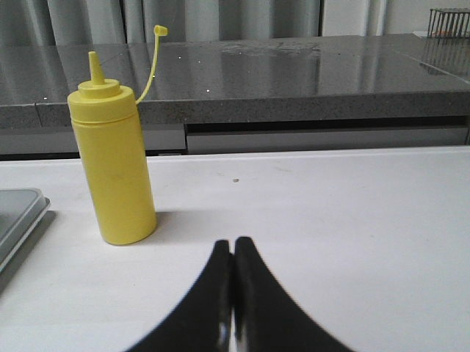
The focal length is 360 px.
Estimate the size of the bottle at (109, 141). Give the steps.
Actual span ≈ 20.0 cm
Edges: (90, 52), (132, 242)
Apparent span = √((132 - 90)² + (242 - 52)²) = 195 px
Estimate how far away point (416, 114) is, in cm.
56.1
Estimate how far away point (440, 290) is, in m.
0.330
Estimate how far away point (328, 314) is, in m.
0.312
